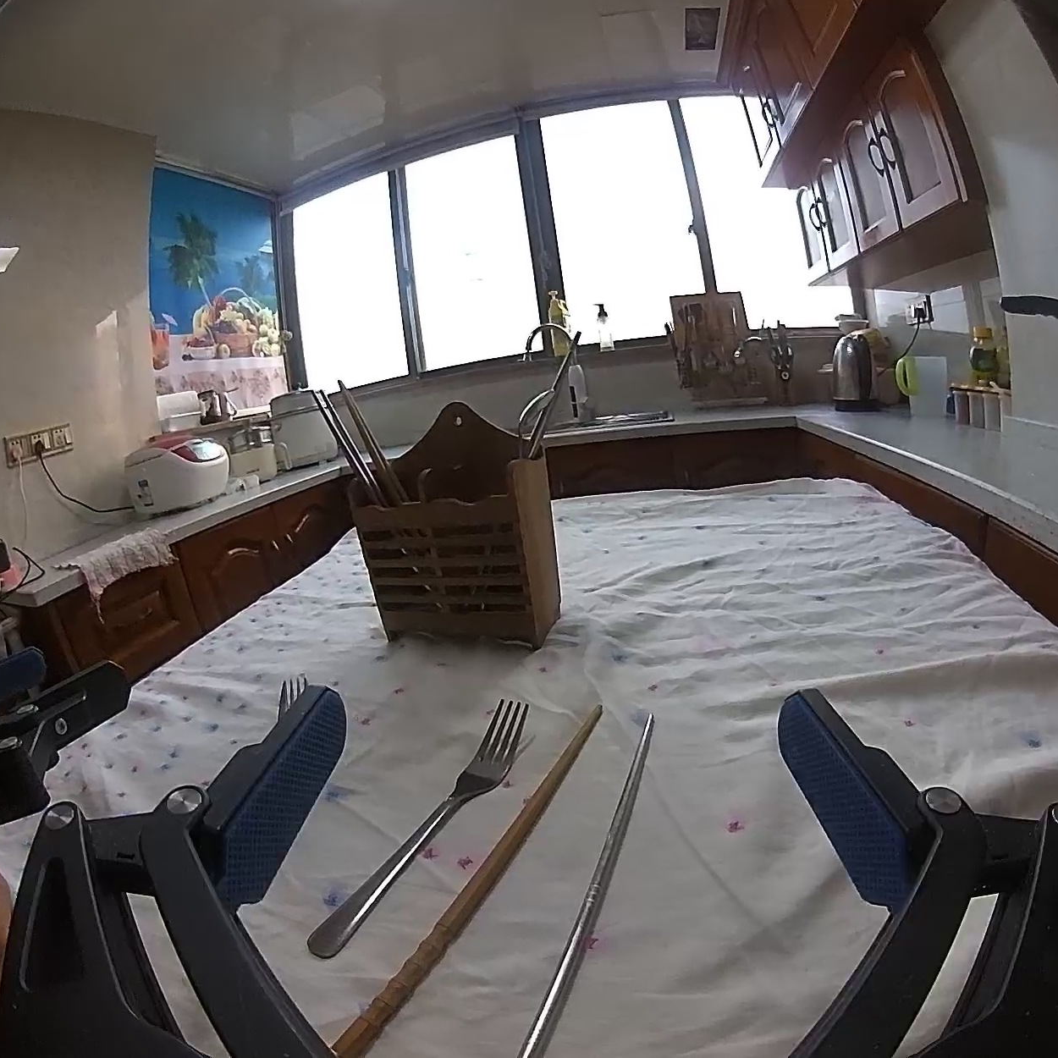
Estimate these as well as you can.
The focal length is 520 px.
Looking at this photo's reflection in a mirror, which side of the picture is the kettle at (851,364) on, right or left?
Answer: Left
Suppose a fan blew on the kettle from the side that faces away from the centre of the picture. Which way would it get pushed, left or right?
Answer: Left
